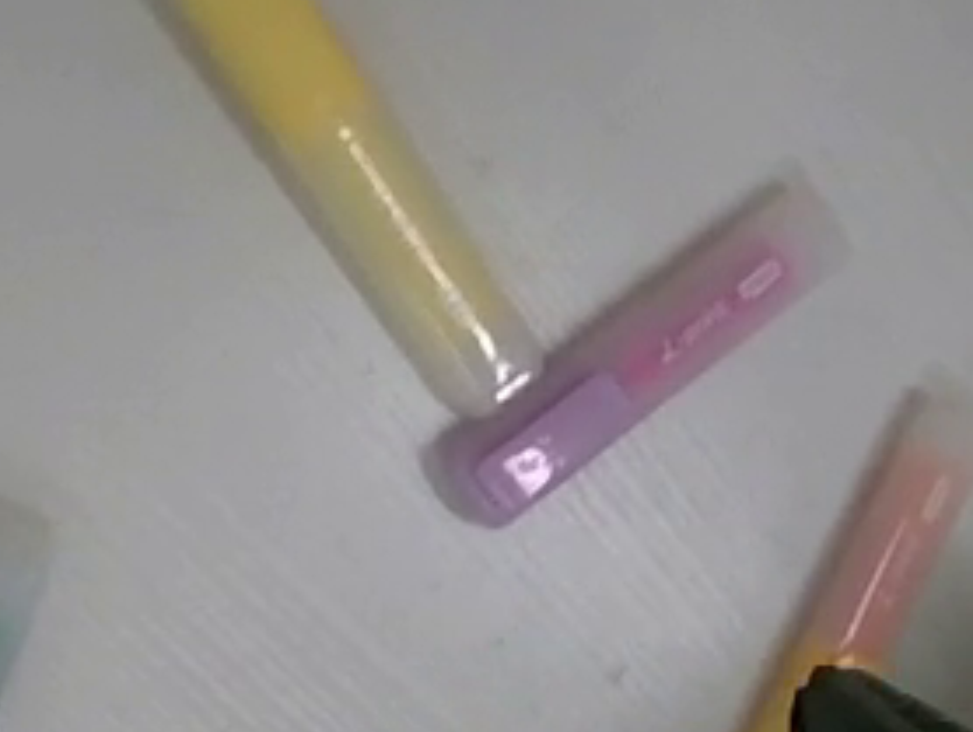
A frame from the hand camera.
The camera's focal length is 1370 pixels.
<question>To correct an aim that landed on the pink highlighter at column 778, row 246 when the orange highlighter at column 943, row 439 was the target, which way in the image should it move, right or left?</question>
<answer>right</answer>
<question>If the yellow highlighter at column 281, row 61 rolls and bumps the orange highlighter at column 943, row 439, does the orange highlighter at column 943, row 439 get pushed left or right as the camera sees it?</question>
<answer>right</answer>
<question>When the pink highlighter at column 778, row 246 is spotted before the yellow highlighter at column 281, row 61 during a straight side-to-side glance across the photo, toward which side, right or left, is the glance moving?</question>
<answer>left</answer>
